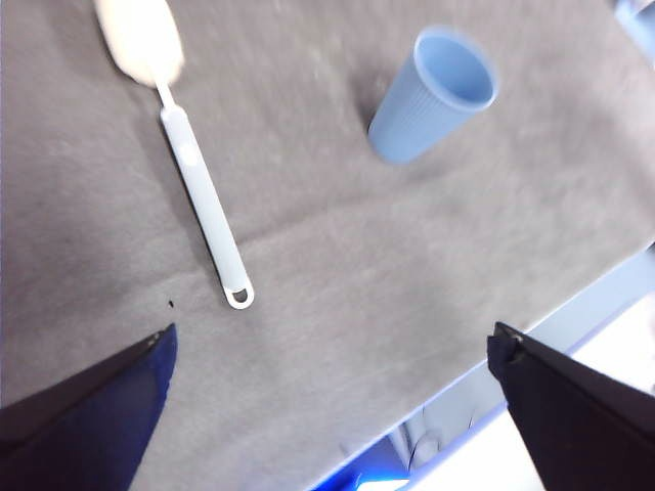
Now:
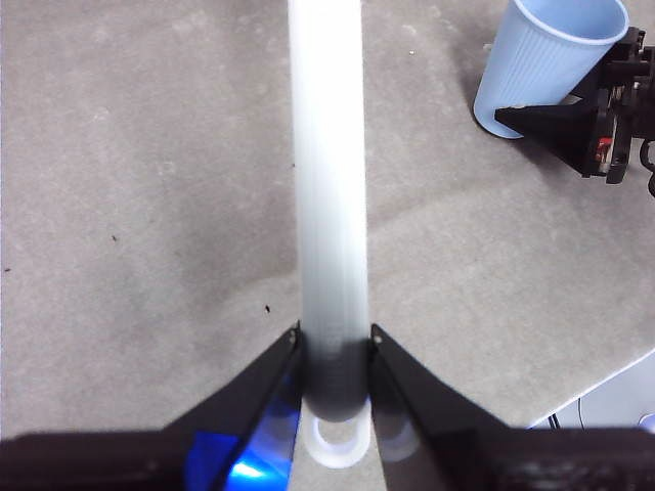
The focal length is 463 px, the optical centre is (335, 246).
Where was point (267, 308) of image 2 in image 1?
[171, 303]
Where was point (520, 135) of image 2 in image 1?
[406, 161]
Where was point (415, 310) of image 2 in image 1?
[317, 308]
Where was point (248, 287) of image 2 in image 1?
[150, 281]
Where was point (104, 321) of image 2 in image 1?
out of view
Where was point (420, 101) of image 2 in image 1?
[322, 119]
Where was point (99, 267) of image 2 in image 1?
out of view
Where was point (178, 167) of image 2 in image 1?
[73, 149]
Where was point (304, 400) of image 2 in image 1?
moved
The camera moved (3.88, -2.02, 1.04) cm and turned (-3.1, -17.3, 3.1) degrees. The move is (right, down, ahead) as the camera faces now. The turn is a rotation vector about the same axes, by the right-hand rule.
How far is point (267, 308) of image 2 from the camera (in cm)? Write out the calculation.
Same point in image 1: (171, 303)
Lens distortion: small
Corrected for the turn = (171, 303) rotated by (3.1, 17.3, -3.1) degrees = (320, 280)
Shift in x = 320 − 267 = 53 px
Pixels from centre = 320 − 335 = -15 px
Depth = (focal length × move right − pixels from centre × move ahead) / shift = (463 × 3.88 − (-15) × 1.04) / 53 = (1796.44 − (-15.6)) / 53 = 1812.04 / 53 = 34.2 cm
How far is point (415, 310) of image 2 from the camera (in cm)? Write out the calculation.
Same point in image 1: (317, 308)
Lens distortion: small
Corrected for the turn = (317, 308) rotated by (3.1, 17.3, -3.1) degrees = (462, 281)
Shift in x = 462 − 415 = 47 px
Pixels from centre = 462 − 335 = 127 px
Depth = (focal length × move right − pixels from centre × move ahead) / shift = (463 × 3.88 − 127 × 1.04) / 47 = (1796.44 − 132.08) / 47 = 1664.36 / 47 = 35.4 cm
